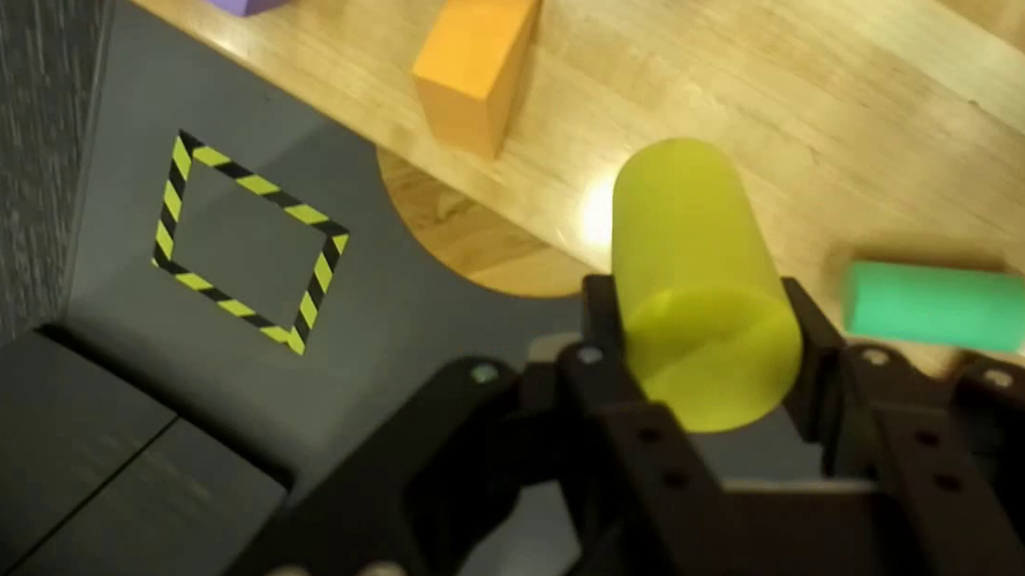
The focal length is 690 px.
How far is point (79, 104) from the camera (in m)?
1.653
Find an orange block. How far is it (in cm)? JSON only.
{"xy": [466, 71], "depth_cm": 29.7}
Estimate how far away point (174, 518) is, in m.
1.759
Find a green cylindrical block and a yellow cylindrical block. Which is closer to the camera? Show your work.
Green cylindrical block: pixel (964, 308), depth ≈ 31.4 cm
Yellow cylindrical block: pixel (712, 336), depth ≈ 14.0 cm
Comparison: 14.0 < 31.4
Closer to the camera: yellow cylindrical block
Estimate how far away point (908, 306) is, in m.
0.320
